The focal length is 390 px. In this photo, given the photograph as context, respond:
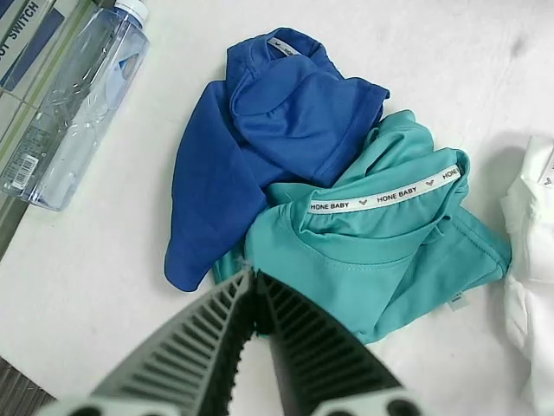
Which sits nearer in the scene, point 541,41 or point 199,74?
point 541,41

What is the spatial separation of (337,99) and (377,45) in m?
0.085

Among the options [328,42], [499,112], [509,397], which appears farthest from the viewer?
[328,42]

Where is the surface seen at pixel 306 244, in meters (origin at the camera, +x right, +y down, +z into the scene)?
(0.021, 0.027, 0.288)

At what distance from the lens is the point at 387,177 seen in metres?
0.280

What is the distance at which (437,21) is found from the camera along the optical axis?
355mm

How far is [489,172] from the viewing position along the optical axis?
1.032ft

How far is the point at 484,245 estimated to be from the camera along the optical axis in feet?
0.969

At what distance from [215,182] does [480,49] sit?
25.5 centimetres

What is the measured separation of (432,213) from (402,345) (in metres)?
0.105

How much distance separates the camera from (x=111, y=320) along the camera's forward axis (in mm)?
371

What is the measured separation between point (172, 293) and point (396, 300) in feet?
0.649

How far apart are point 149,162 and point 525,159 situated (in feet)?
1.111

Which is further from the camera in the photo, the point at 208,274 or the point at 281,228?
the point at 208,274

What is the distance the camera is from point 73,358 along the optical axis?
372 mm

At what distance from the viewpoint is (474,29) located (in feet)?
1.130

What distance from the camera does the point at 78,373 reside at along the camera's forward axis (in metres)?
0.367

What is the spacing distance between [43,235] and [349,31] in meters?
0.374

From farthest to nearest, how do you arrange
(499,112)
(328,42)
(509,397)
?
(328,42), (499,112), (509,397)

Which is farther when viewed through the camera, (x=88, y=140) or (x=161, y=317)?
(x=88, y=140)

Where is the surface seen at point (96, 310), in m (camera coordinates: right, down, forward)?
(-0.175, 0.098, 0.378)

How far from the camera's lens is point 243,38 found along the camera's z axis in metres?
0.406

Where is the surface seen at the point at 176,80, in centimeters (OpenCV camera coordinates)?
(-10.9, -13.6, 41.6)
